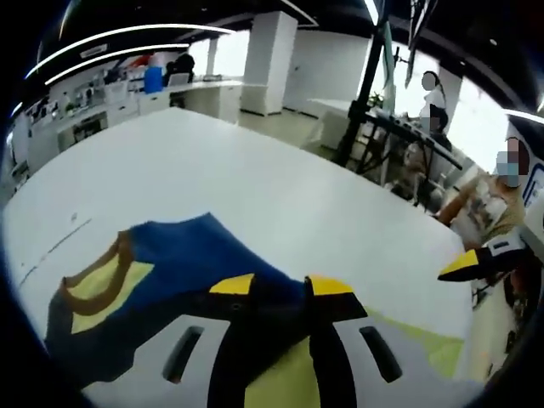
Prompt: Is the dark blue garment located at (183, 255) at a shallower depth than the surface at (227, 102)? Format: JSON
Response: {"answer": true}

Prompt: I wonder if the white table located at (255, 178) is further away from the camera than the surface at (418, 178). Format: JSON
Response: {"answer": false}

Prompt: i need the depth for the surface at (388, 262)
Measure in mm. Format: JSON
Response: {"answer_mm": 192}

Prompt: Of the two, the surface at (293, 206) and the surface at (390, 112), which is closest to the camera? Format: JSON
Response: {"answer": "surface at (293, 206)"}

Prompt: Not the pixel distance, the real one: how far is the dark blue garment located at (183, 255) from the white table located at (255, 178)? Measure in mm. Format: JSON
Response: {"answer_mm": 171}

